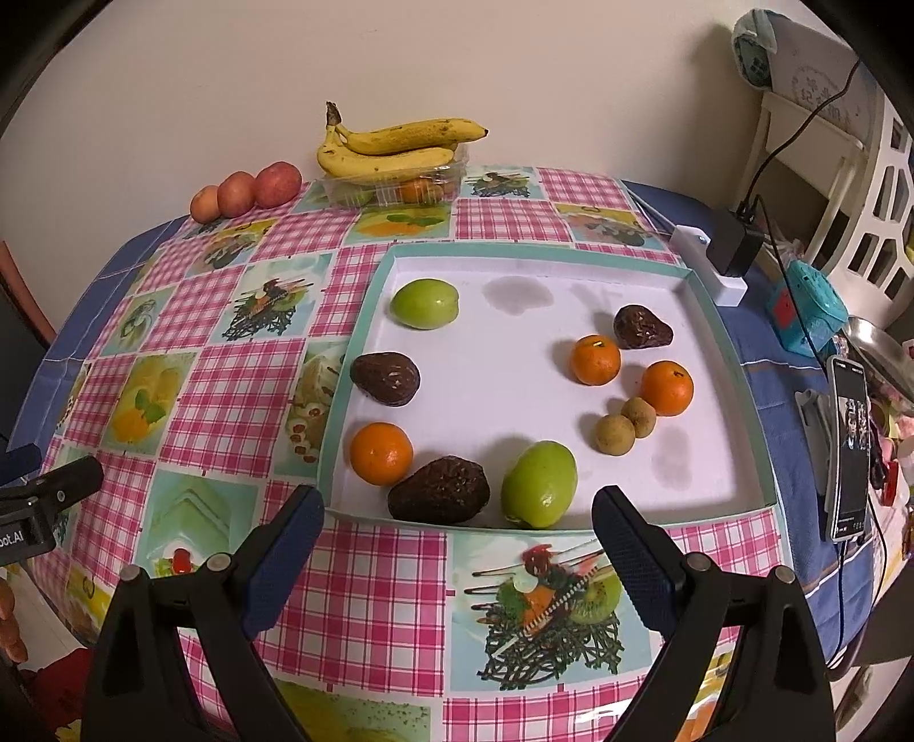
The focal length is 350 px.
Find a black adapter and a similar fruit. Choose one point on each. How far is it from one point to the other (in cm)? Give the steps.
Black adapter: pixel (734, 246), depth ≈ 24.5 cm
Similar fruit: pixel (379, 449), depth ≈ 18.6 cm
Offset across the image ≈ 36.8 cm
Depth offset = 24.5 - 18.6 = 5.9 cm
Distance = √(offset across the image² + depth offset²) = √(36.8² + 5.9²) = 37.3 cm
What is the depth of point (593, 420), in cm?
21.9
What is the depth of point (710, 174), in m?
0.41
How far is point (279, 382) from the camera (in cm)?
25.1
